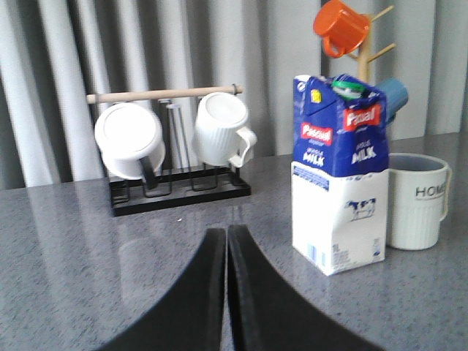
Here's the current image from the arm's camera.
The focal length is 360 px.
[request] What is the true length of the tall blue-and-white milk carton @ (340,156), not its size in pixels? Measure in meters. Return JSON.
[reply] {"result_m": 0.193}
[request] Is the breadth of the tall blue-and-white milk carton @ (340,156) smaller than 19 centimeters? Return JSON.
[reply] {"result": true}
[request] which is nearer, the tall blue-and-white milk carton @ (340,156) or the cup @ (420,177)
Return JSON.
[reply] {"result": "tall blue-and-white milk carton"}
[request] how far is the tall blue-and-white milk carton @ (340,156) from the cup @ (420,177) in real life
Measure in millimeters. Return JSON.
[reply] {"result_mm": 112}
